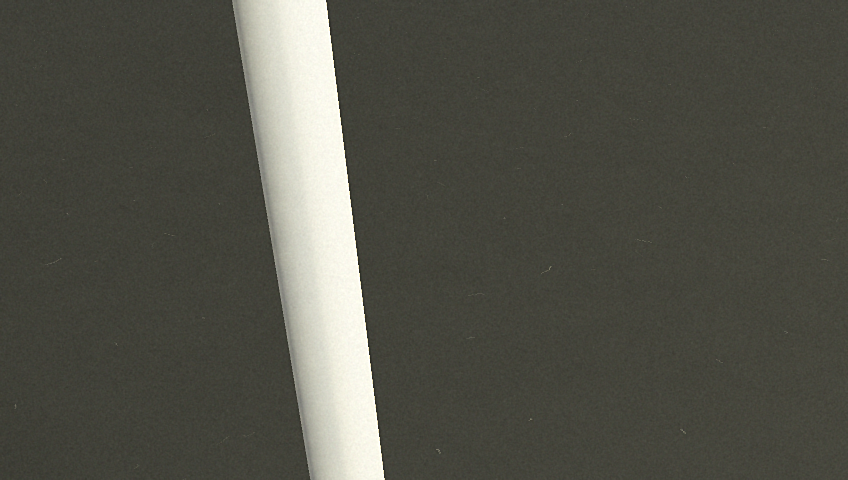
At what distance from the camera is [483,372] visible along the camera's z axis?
0.72 metres

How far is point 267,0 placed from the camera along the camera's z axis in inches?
5.76

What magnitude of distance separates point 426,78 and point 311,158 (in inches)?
54.63

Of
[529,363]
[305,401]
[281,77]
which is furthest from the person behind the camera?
[529,363]

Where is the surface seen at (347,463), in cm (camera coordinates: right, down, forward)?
(-1.2, 3.4, 18.4)

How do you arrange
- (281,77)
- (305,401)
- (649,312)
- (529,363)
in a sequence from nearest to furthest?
(281,77) < (305,401) < (529,363) < (649,312)

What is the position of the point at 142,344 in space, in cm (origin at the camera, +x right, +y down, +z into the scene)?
(-18.4, 6.8, 78.2)

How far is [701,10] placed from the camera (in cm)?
194.2

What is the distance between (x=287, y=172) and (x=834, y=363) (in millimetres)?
621

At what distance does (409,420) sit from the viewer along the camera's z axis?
66.9cm

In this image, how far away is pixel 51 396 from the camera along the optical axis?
2.349 ft

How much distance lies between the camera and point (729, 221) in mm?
964

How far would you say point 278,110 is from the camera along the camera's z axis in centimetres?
15.4

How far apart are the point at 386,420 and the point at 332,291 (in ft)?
1.68

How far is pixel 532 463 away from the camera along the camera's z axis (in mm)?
620

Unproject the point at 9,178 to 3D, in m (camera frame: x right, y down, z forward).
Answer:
(-0.406, -0.060, 1.170)

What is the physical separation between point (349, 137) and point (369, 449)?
1.09 meters

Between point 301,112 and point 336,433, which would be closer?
point 301,112

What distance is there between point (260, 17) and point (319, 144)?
0.062ft

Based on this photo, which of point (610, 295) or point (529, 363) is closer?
point (529, 363)

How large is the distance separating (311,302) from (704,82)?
133.8 cm

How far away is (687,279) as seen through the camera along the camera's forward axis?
2.789 feet
